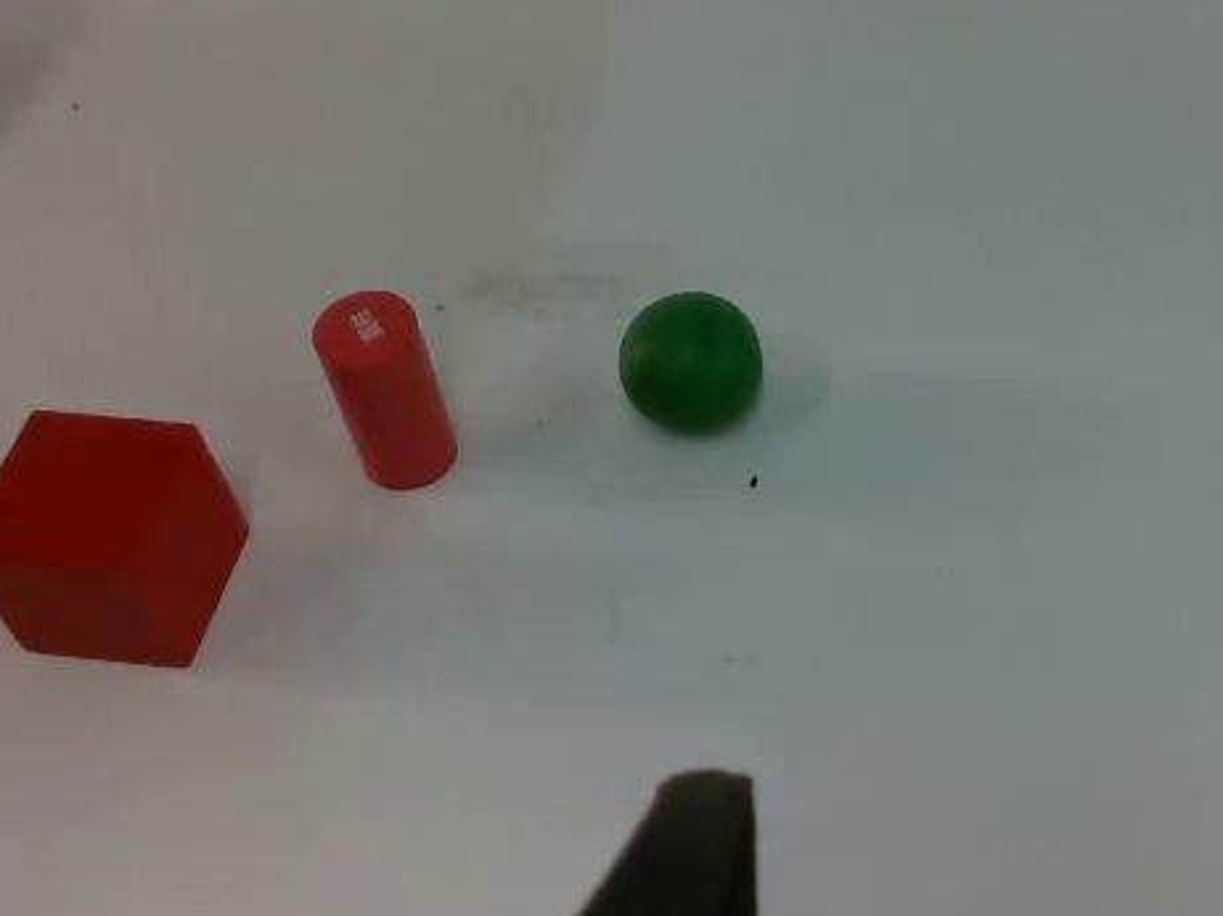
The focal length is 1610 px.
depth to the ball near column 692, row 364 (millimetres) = 486
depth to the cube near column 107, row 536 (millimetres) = 425
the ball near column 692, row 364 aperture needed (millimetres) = 44
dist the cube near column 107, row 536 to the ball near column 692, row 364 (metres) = 0.17
